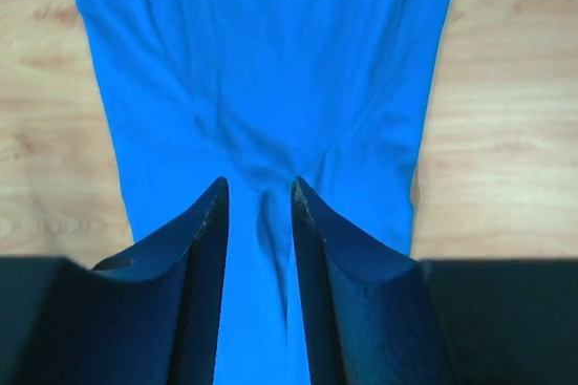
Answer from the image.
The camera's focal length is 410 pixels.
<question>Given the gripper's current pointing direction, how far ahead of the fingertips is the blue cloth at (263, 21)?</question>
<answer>Along the gripper's pointing direction, the blue cloth lies ahead of the fingertips by 0.15 meters.</answer>
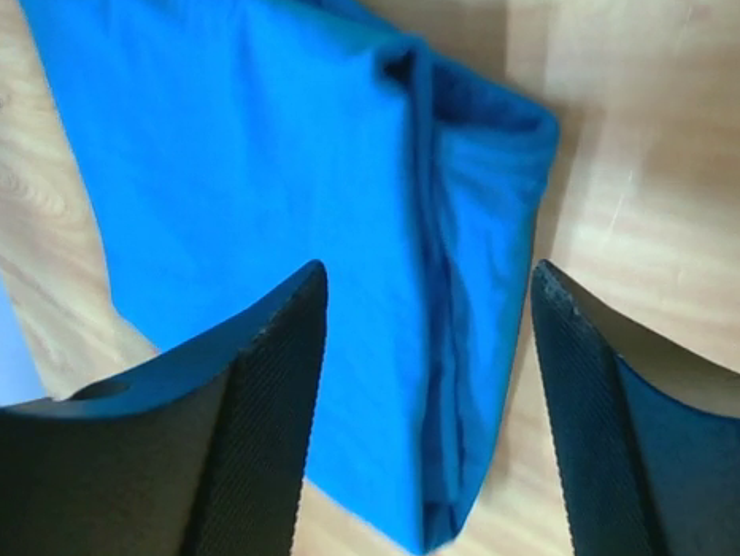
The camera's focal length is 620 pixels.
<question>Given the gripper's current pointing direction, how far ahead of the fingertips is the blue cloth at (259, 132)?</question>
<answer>Along the gripper's pointing direction, the blue cloth lies ahead of the fingertips by 0.08 meters.</answer>
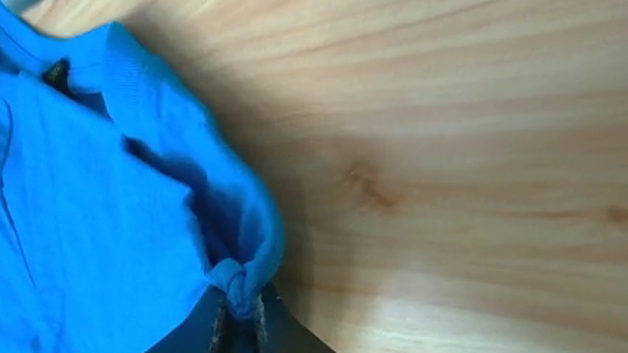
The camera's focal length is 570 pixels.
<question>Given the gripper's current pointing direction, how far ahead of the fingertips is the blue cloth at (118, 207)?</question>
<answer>Along the gripper's pointing direction, the blue cloth lies ahead of the fingertips by 0.06 meters.</answer>
